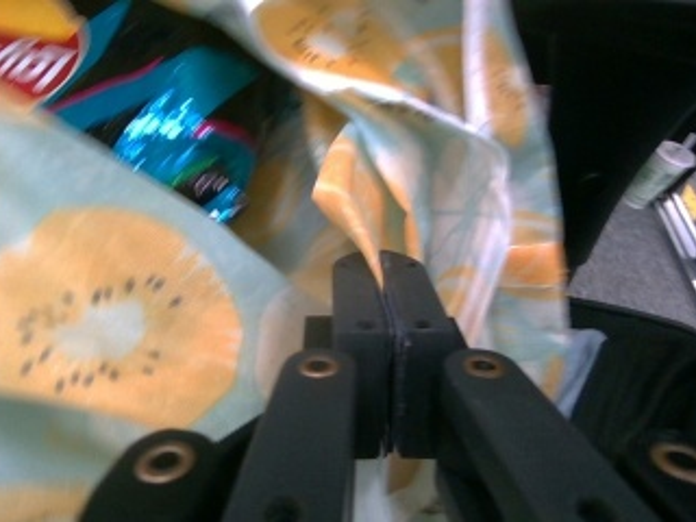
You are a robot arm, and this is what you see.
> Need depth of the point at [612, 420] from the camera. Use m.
0.25 metres
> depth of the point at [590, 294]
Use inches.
41 inches
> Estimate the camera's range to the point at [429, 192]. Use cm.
13 centimetres
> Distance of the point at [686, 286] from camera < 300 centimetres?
Yes
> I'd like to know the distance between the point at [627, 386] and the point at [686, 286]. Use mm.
1033 millimetres
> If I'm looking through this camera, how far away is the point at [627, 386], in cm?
26 centimetres
